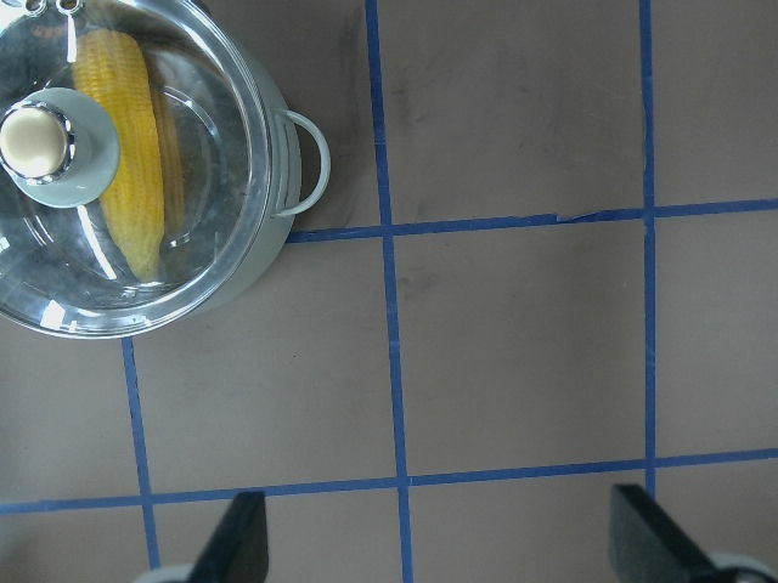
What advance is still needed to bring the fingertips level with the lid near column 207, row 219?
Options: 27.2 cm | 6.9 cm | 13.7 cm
27.2 cm
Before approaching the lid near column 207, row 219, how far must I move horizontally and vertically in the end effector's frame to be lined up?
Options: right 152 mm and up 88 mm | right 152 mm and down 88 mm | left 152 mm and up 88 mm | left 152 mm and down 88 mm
left 152 mm and up 88 mm
